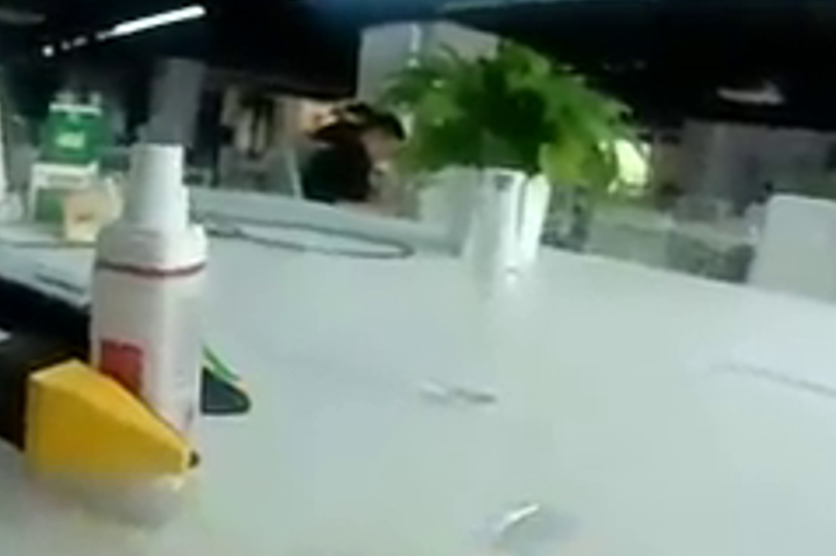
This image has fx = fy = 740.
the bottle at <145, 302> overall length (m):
0.075
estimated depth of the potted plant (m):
0.956
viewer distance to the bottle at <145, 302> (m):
0.202
